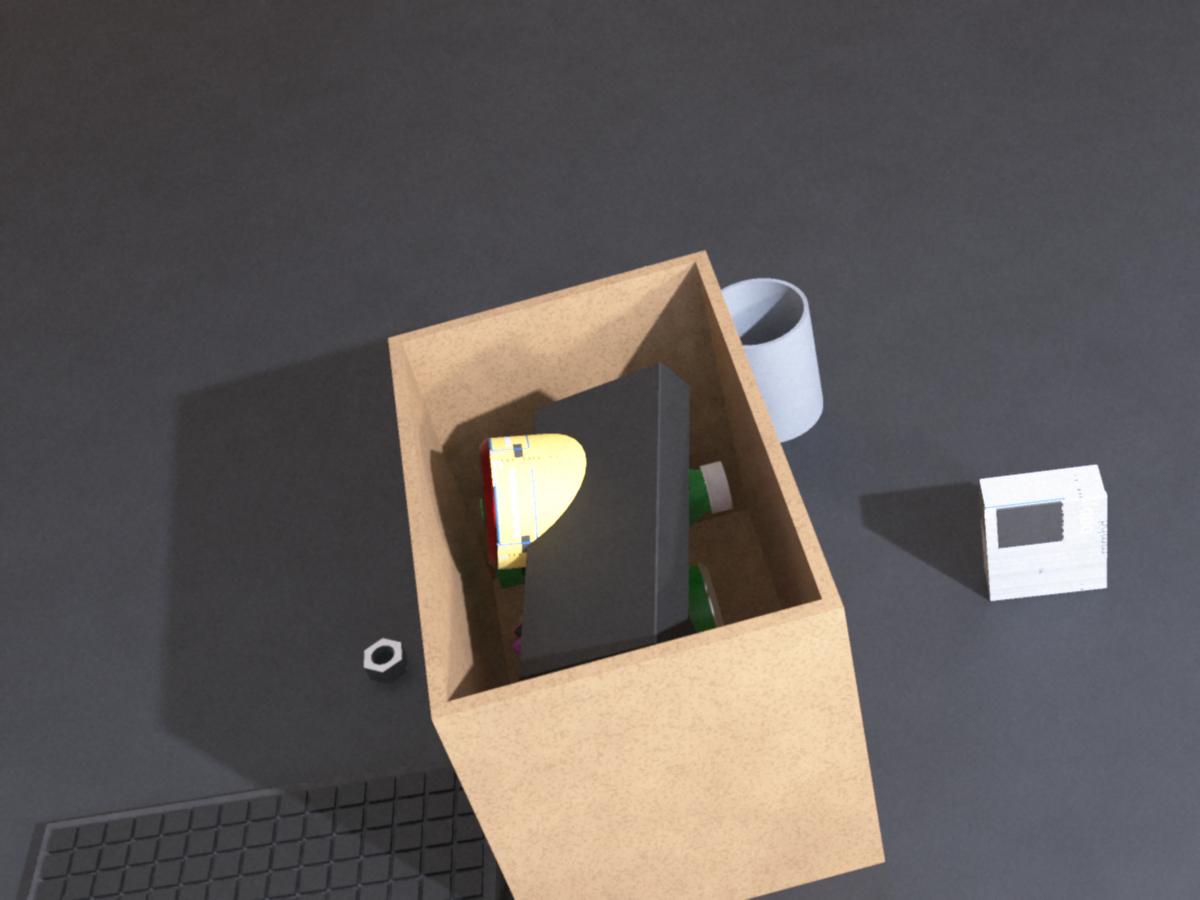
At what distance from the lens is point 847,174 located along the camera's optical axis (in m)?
1.377

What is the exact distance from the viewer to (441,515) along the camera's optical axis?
36.59 inches

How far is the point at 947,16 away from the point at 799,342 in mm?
574

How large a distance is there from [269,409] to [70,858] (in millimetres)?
428

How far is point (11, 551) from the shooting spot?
1248 mm

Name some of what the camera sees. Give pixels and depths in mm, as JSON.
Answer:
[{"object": "nut", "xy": [382, 654], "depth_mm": 1080}]

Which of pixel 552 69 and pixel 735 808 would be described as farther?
pixel 552 69

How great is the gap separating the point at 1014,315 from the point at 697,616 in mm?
396

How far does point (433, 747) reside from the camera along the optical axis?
1021 millimetres

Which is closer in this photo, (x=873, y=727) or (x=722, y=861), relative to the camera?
(x=722, y=861)

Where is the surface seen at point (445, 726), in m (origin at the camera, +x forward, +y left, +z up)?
(0.756, 0.073, -0.131)

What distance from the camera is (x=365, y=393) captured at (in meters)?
1.298

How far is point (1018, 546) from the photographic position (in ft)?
3.202

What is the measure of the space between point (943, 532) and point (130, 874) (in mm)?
560

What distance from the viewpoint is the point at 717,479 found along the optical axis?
3.180 feet

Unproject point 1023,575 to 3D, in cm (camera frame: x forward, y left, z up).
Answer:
(99.4, -26.3, -7.8)

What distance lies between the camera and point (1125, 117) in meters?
1.352

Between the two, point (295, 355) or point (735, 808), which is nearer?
point (735, 808)
